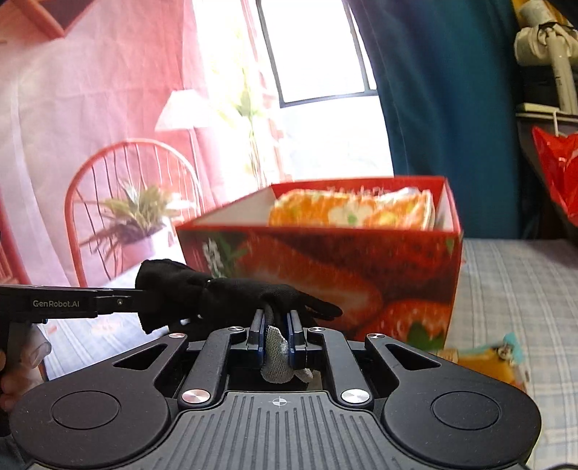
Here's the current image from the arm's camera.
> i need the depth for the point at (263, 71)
98.3 centimeters
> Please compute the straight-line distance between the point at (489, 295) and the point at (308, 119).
202.3 centimeters
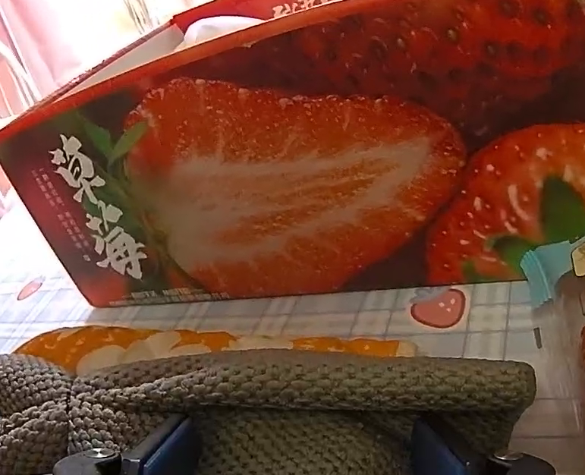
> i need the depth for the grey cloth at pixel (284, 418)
13.0 centimeters
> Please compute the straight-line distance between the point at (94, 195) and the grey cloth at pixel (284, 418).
19.5 centimeters
